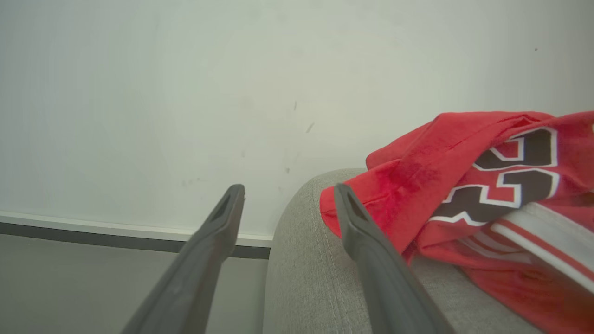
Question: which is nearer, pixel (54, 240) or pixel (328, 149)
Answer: Pixel (328, 149)

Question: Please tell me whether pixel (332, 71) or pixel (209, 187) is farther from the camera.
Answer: Pixel (209, 187)

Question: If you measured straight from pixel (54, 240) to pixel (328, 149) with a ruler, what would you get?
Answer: 66.5 cm

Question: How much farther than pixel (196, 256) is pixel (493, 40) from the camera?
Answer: 28.1 cm

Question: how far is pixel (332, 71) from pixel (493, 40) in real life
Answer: 27.1 cm

